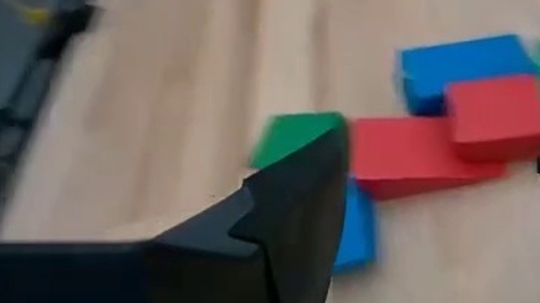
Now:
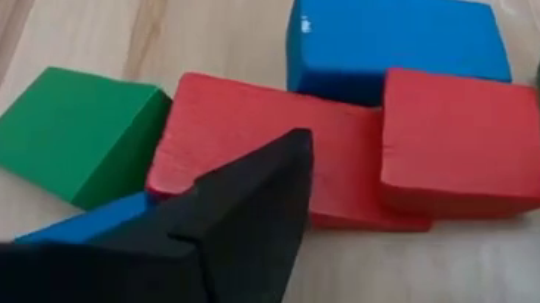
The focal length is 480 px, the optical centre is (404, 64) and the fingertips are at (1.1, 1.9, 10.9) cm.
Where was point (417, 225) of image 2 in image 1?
[485, 167]
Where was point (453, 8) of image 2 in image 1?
[493, 42]
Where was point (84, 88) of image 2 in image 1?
[301, 122]
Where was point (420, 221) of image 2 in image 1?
[486, 164]
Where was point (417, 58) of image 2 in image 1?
[474, 74]
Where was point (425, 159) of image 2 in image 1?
[479, 126]
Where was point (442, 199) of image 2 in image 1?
[493, 146]
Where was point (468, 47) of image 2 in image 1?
[503, 61]
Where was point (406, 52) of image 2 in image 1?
[469, 73]
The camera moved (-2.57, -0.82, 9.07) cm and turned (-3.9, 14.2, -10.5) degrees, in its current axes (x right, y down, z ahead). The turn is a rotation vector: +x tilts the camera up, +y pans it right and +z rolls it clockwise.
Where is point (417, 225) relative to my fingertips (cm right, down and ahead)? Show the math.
Same point in image 1: (485, 167)
Lens distortion: small
Without the rotation = (485, 167) rotated by (3.9, -14.2, 10.5) degrees = (349, 135)
Shift in y = 135 − 225 = -90 px
Pixels from centre = 135 − 64 = 71 px
Depth = (focal length × move down − pixels from centre × move ahead) / shift = (480 × (-0.82) − 71 × 9.07) / (-90) = (-393.6 − 643.97) / (-90) = -1037.57 / (-90) = 11.5 cm
Right of the camera = (x − centre x) × depth / focal length = (417 − 404) × 11.5 / 480 = 0.3 cm
Down from the camera = (y − centre y) × depth / focal length = (225 − 64) × 11.5 / 480 = 3.9 cm
From the fingertips = (right, down, depth) − fingertips = (0.3, 3.9, 11.5) − (1.1, 1.9, 10.9) = (-0.8, 2.0, 0.6) cm
Would closing now pinch that exact spot? no
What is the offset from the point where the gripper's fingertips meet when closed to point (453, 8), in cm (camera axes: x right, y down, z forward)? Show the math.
Same point in image 1: (493, 42)
Lens distortion: small
Without the rotation = (493, 42) rotated by (3.9, -14.2, 10.5) degrees = (379, 15)
Shift in x = 379 − 453 = -74 px
Pixels from centre = 379 − 404 = -25 px
Depth = (focal length × move right − pixels from centre × move ahead) / shift = (480 × (-2.57) − (-25) × 9.07) / (-74) = (-1233.6 − (-226.75)) / (-74) = -1006.85 / (-74) = 13.6 cm
Right of the camera = (x − centre x) × depth / focal length = (453 − 404) × 13.6 / 480 = 1.4 cm
Down from the camera = (y − centre y) × depth / focal length = (8 − 64) × 13.6 / 480 = -1.6 cm
From the fingertips = (right, down, depth) − fingertips = (1.4, -1.6, 13.6) − (1.1, 1.9, 10.9) = (0.3, -3.5, 2.7) cm
Would closing now pinch that exact spot? no
